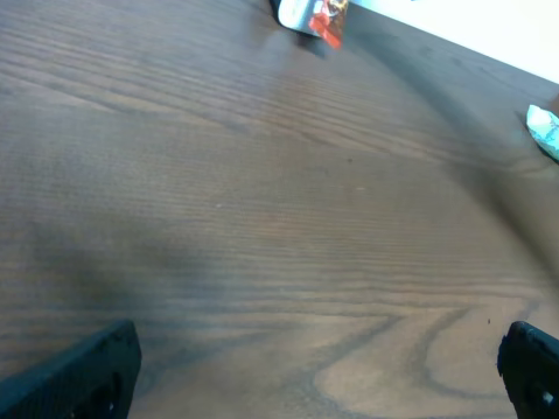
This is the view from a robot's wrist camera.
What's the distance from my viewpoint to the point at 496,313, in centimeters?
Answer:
Approx. 34.3 centimeters
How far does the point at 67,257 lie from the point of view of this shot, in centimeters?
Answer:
Approx. 23.0 centimeters
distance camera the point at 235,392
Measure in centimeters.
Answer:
Approx. 22.3 centimeters
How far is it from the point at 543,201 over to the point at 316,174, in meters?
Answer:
Approx. 0.378 meters
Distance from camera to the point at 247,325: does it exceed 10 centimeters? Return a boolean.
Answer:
True
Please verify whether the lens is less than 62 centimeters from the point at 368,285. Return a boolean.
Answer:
True
